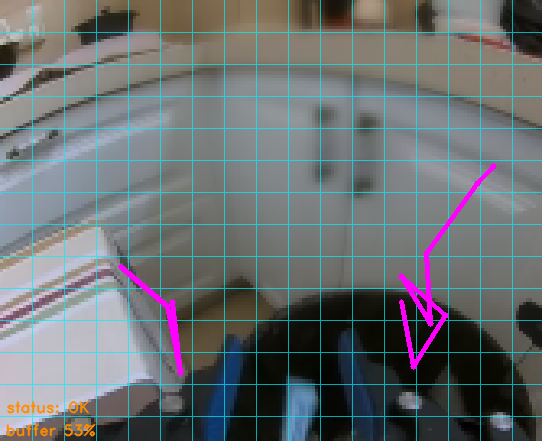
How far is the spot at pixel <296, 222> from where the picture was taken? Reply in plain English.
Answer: The depth is 61.4 centimetres.
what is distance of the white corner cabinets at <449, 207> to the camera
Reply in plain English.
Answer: The depth is 33.3 centimetres.
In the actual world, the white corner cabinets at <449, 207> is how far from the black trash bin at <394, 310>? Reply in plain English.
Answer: 14.7 centimetres
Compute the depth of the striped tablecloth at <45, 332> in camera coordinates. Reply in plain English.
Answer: About 18.7 centimetres.
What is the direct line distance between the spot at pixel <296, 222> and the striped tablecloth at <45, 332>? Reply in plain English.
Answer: It's about 49.0 centimetres.
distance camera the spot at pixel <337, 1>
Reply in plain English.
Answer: Looks like 73.0 centimetres.
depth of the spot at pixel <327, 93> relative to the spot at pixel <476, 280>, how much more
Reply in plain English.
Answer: Estimated 10.4 centimetres.
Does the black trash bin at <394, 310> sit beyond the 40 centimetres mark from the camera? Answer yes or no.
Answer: no
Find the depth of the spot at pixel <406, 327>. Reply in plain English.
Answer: The camera is 28.5 centimetres from the spot at pixel <406, 327>.
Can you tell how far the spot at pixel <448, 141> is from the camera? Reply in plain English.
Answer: The spot at pixel <448, 141> sits about 30.6 centimetres away.
